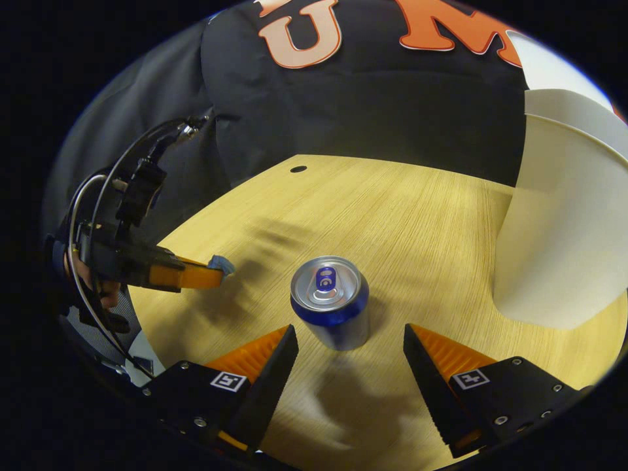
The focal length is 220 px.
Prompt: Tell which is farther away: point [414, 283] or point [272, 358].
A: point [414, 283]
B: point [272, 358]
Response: A

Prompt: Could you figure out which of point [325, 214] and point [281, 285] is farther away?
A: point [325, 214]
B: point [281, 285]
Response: A

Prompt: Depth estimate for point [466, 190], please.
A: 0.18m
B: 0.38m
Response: B

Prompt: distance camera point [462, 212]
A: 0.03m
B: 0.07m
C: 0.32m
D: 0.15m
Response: C

